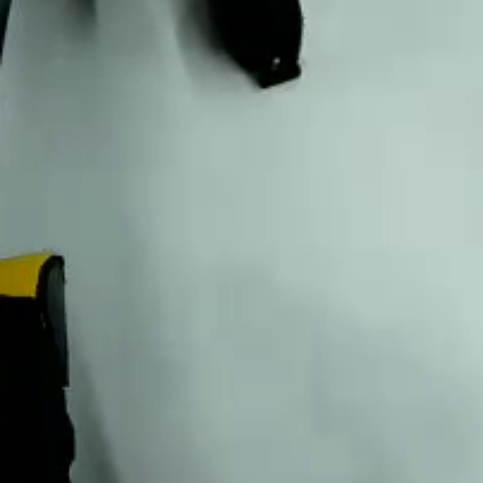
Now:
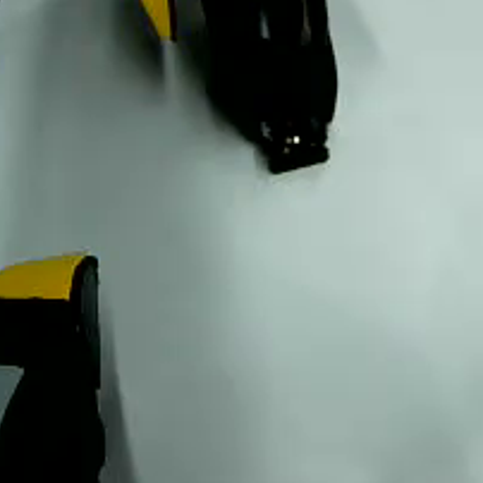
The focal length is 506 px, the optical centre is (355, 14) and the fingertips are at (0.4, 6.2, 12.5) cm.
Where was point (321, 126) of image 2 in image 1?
[294, 55]
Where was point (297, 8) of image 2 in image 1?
out of view
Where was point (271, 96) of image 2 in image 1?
[257, 30]
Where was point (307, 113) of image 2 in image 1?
[284, 41]
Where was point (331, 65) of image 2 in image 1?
[297, 10]
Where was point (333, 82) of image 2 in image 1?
[299, 23]
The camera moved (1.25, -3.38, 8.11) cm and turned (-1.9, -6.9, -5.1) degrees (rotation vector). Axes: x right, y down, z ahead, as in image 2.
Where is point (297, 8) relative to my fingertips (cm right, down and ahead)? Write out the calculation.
Same point in image 1: out of view, so can't triangulate
Depth: about 17.8 cm
Right of the camera = (x - centre x) * depth / focal length = (297 - 355) * 17.8 / 506 = -2.0 cm
Down from the camera = (y - centre y) * depth / focal length = (8 - 14) * 17.8 / 506 = -0.2 cm
From the fingertips = (right, down, depth) - fingertips = (-2.0, -0.2, 17.8) - (0.4, 6.2, 12.5) = (-2.4, -6.4, 5.3) cm
Between the fingers? no
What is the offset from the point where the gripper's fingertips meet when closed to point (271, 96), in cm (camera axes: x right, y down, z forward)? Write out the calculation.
Same point in image 1: (257, 30)
Lens distortion: small
With the camera's turn undone = (257, 30) rotated by (1.9, 6.9, 5.1) degrees = (319, 7)
Disparity in y = 7 - 96 = -89 px
Pixels from centre = 7 - 14 = -7 px
Depth = (focal length * move down - pixels from centre * move ahead) / disparity = (506 * (-3.38) - (-7) * 8.11) / (-89) = (-1710.28 - (-56.77)) / (-89) = -1653.51 / (-89) = 18.6 cm
Right of the camera = (x - centre x) * depth / focal length = (271 - 355) * 18.6 / 506 = -3.1 cm
Down from the camera = (y - centre y) * depth / focal length = (96 - 14) * 18.6 / 506 = 3.0 cm
From the fingertips = (right, down, depth) - fingertips = (-3.1, 3.0, 18.6) - (0.4, 6.2, 12.5) = (-3.5, -3.2, 6.1) cm
Between the fingers? no
